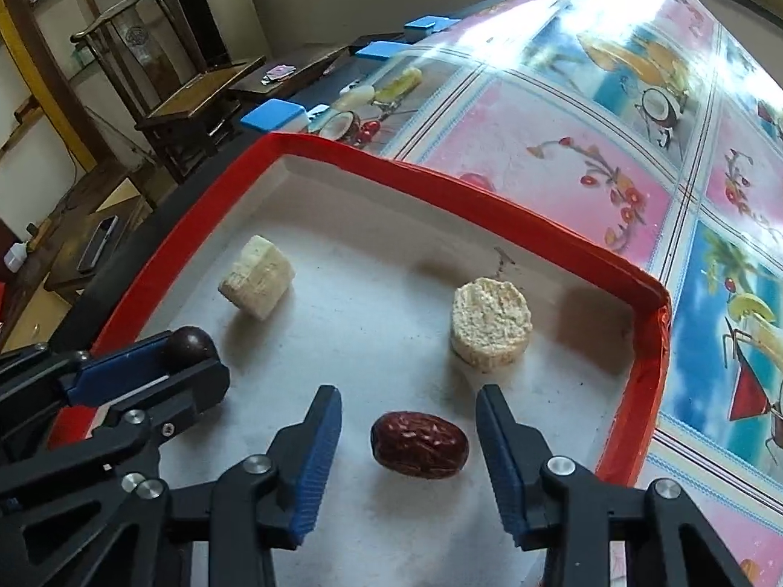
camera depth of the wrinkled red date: 0.108 m.
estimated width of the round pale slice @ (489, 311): 0.027 m.
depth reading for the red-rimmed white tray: 0.102 m.
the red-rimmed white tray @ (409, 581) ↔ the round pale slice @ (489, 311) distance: 0.100 m.
